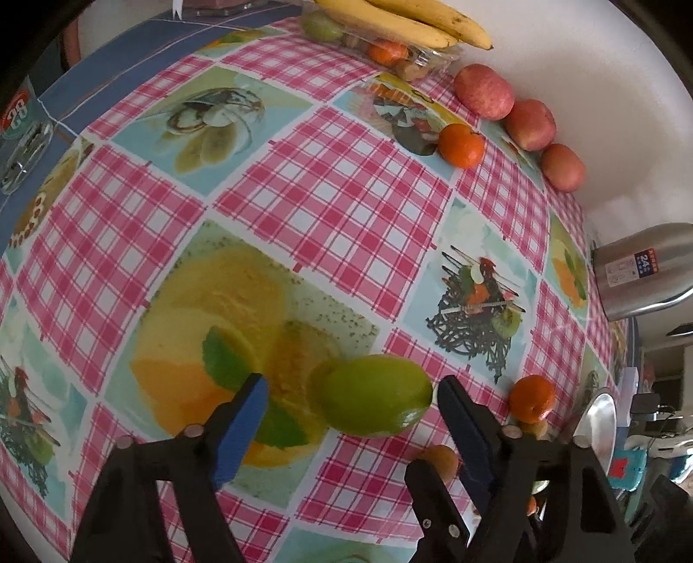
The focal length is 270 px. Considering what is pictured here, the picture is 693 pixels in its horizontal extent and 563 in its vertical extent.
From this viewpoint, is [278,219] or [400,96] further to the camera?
[400,96]

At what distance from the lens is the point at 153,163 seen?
114 mm

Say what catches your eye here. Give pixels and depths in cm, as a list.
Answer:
- checked tablecloth (328, 182): 15.0 cm
- green mango (377, 395): 10.2 cm

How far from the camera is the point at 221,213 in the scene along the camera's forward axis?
4.93 inches

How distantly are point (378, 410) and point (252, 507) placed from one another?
8.7cm

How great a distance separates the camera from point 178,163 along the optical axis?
120mm

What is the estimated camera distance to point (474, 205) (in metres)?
0.189

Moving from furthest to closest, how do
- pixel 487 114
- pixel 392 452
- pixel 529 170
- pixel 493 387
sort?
pixel 529 170, pixel 487 114, pixel 493 387, pixel 392 452

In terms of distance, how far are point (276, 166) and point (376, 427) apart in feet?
0.495

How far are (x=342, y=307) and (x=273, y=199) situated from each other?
0.072 meters

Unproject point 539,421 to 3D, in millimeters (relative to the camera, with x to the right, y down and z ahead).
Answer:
(137, 85, 144)

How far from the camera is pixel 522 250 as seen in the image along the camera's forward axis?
0.661 feet

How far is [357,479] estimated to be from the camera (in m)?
0.122

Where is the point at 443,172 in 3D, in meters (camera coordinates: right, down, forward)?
(0.073, -0.105, 0.185)

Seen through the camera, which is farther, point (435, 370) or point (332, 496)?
point (435, 370)

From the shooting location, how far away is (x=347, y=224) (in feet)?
0.487

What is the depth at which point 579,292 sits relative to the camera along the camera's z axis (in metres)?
0.233
